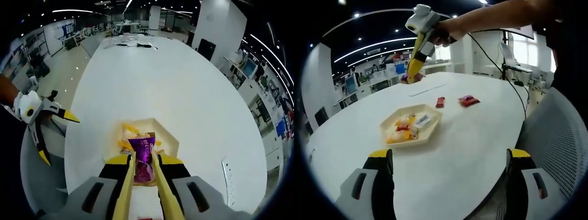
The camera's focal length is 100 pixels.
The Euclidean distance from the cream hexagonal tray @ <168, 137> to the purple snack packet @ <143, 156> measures eighteen centimetres.
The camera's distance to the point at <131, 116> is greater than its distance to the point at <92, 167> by eleven centimetres.
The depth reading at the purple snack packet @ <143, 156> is twelve centimetres.
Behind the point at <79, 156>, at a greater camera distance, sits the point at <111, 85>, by nineteen centimetres.
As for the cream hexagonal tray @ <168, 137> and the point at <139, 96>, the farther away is the point at <139, 96>.
